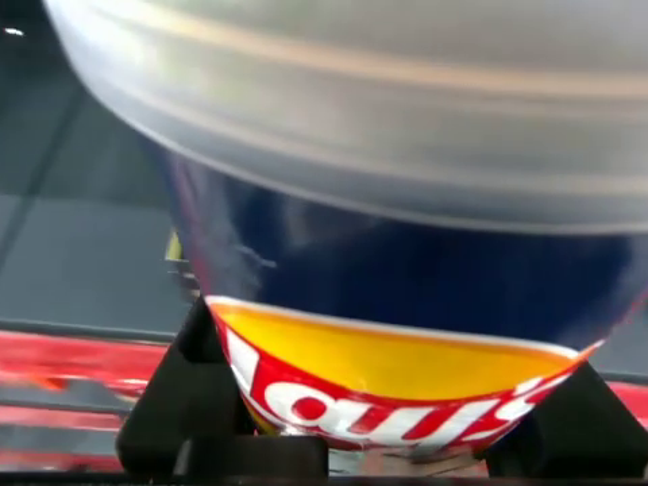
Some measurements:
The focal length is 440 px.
In this photo, does the point at (81, 354) lie less than 820 mm from the point the shot was taken from? -> Yes
The point at (643, 331) is how far from the point at (93, 334), in mm? -> 480 mm
From the camera, how far is the point at (91, 311), in mm? -> 347 mm
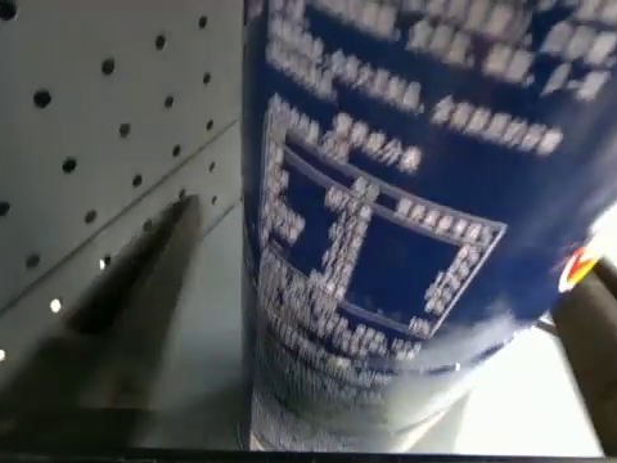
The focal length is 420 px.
In this photo, does the point at (233, 226) lie less than 130 mm from the point the shot was taken from? -> No
The point at (196, 85) is how far from the point at (233, 226), in mm? -> 90 mm
From the camera, how far is the point at (613, 355), in mm? -> 83 mm
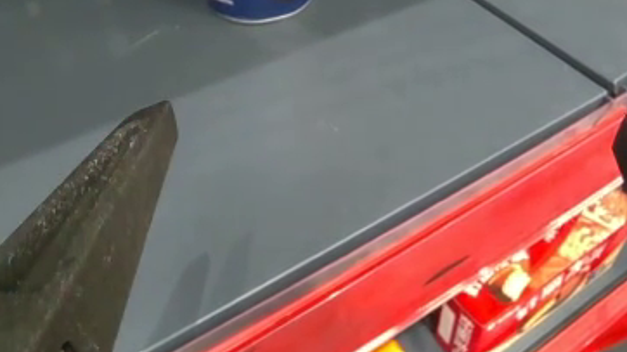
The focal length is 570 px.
In this photo, does the point at (246, 156) lie less than 100 mm from the point the shot was taken from? -> No
The point at (302, 283) is how far from the point at (246, 156), in mm? -> 64 mm
From the camera, how far is the point at (302, 283), in mm? -> 205 mm
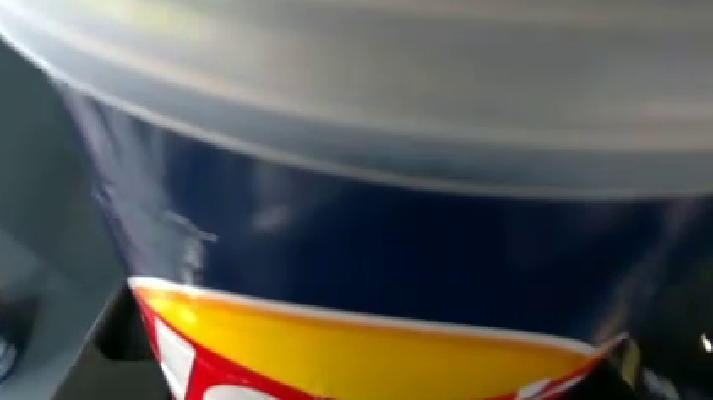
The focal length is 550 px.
In this photo, does the point at (31, 167) lie less than 200 mm from the point the shot was taken from? -> No
The point at (31, 167) is how far from the point at (32, 238), in mm? -> 75 mm
From the camera, how far is the point at (98, 279), in mm? -> 372 mm
